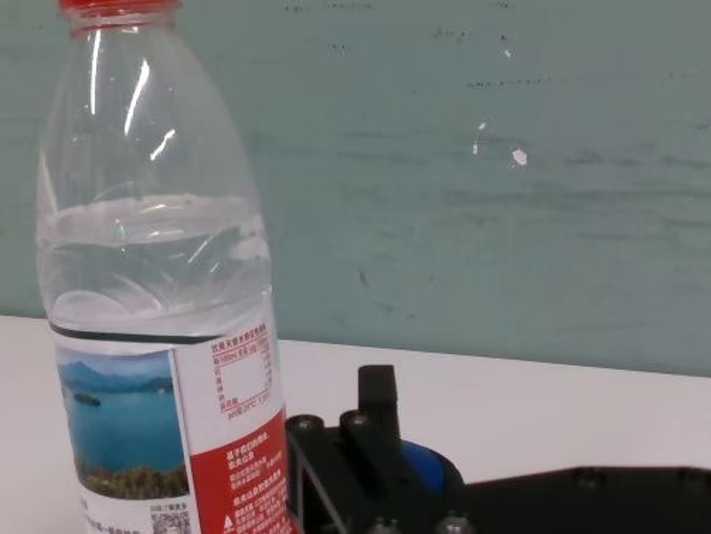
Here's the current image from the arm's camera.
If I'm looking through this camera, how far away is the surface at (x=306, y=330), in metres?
0.581

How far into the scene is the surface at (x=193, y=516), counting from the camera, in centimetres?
23.1

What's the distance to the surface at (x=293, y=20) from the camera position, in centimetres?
52.2

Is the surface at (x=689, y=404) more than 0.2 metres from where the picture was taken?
yes

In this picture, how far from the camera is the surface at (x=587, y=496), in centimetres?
11.7

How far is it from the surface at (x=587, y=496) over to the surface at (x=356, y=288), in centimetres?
43.9

